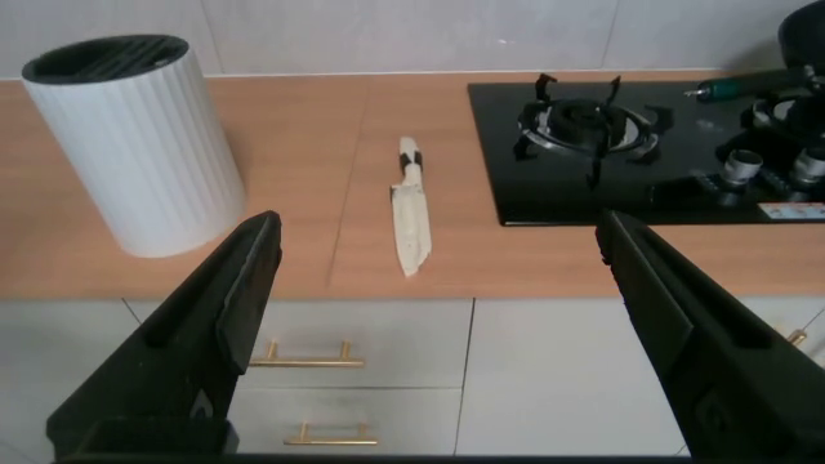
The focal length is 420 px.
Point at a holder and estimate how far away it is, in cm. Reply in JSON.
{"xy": [139, 142], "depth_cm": 38.3}
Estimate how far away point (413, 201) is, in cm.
51.5
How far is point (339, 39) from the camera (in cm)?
83.3
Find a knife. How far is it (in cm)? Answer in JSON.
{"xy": [411, 222], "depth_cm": 48.7}
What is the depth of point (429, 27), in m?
0.816
